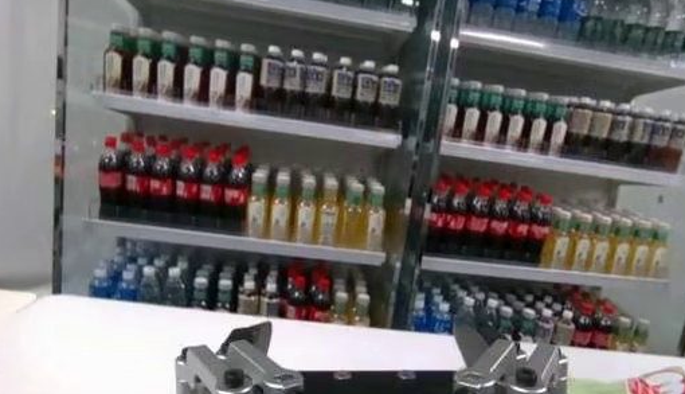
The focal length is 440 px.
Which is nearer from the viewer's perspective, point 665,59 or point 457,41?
point 457,41

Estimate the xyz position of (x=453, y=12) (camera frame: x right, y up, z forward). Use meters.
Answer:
(0.298, 0.493, 1.223)

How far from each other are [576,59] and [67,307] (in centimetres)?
153.5

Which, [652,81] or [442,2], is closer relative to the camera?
[442,2]

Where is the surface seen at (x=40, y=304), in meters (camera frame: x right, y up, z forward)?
(-0.395, -0.140, 0.565)

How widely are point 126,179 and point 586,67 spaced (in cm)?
151.8

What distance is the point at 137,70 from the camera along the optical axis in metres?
1.273

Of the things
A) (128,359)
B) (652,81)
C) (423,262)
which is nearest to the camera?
(128,359)

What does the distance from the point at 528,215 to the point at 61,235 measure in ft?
4.575

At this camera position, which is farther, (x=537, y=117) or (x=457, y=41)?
(x=537, y=117)

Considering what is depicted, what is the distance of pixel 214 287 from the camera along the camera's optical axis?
1.386m

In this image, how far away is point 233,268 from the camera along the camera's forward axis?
4.824ft

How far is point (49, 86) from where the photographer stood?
5.892 feet

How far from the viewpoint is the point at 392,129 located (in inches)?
54.03

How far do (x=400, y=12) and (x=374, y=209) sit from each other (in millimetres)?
589

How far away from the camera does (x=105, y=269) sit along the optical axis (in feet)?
4.356

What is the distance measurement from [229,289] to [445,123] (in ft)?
2.646

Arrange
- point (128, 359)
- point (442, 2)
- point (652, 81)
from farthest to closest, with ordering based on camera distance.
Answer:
point (652, 81) → point (442, 2) → point (128, 359)

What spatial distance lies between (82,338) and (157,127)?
1190mm

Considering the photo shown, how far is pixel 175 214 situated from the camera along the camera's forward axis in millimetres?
1314

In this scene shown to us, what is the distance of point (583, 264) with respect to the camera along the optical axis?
1.464 m

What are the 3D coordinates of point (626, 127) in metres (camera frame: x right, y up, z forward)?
(0.925, 0.226, 1.456)

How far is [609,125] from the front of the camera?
145.2cm
